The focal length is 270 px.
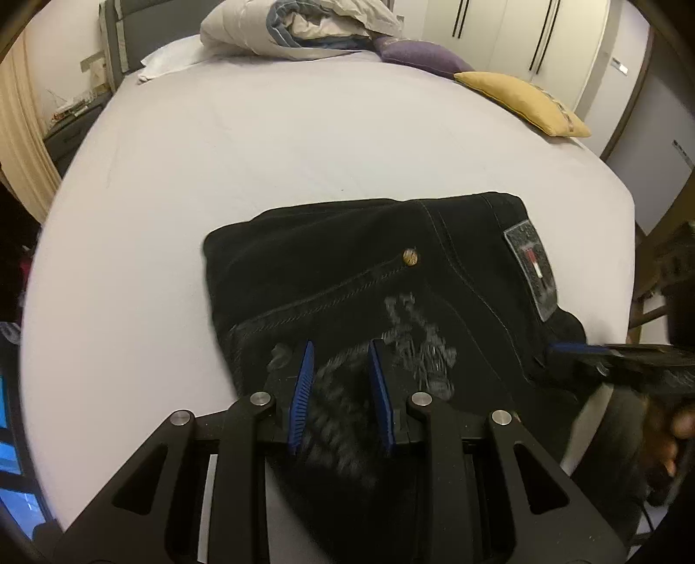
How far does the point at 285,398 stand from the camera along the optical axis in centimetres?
7.5

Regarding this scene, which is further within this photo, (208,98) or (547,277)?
(208,98)

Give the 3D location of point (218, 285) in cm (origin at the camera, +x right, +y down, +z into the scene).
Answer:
(-7.9, 0.4, 16.1)

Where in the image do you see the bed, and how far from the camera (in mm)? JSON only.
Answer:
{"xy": [260, 152], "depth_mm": 279}

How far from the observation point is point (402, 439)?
0.200ft

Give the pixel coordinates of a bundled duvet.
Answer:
[299, 26]

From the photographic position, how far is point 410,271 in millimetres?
168

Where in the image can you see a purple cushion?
(418,54)

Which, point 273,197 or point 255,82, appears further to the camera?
point 255,82

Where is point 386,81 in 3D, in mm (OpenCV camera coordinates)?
(115, -505, 534)

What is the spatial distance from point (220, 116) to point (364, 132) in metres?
0.25

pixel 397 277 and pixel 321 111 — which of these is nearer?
pixel 397 277

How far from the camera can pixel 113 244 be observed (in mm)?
189

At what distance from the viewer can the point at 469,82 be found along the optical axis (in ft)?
2.18

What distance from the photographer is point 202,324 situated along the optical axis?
15.5 centimetres

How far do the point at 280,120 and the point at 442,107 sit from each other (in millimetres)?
345

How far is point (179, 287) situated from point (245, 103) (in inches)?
15.82

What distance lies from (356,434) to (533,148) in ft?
1.98

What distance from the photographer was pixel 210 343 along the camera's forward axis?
0.15 metres

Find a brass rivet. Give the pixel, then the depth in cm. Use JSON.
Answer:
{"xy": [411, 257], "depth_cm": 17.2}

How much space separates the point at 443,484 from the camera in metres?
0.04

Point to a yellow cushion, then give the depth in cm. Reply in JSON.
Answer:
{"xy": [521, 102], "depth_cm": 54.1}
